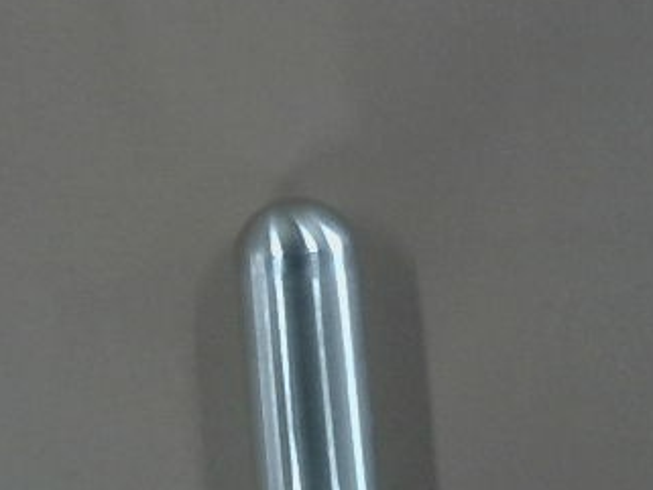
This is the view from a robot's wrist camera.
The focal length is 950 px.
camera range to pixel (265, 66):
7.6 inches
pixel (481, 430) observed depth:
8.3 inches
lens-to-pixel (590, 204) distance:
8.0 inches
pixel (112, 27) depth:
7.4 inches
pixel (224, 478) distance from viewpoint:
8.2 inches
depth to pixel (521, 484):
8.4 inches
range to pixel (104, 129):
7.6 inches
